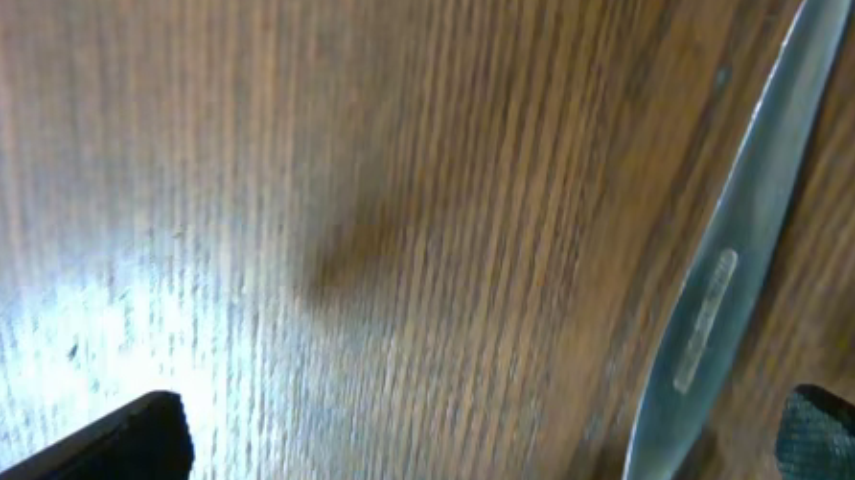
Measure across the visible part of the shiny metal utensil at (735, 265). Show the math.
Actual span ≈ 1.1 cm
Edges: (698, 250), (764, 277)
Span in the image = √((764 - 698)² + (277 - 250)²) = 71 px
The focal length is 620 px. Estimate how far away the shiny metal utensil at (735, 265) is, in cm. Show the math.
Distance from the camera = focal length · actual span / span in the image = 620 · 1.1 / 71 = 9.6 cm
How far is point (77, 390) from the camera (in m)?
0.12
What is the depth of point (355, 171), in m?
0.10
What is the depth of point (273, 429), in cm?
12.2
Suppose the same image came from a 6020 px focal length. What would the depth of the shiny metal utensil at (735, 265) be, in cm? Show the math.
Distance from the camera = focal length · actual span / span in the image = 6020 · 1.1 / 71 = 93.3 cm
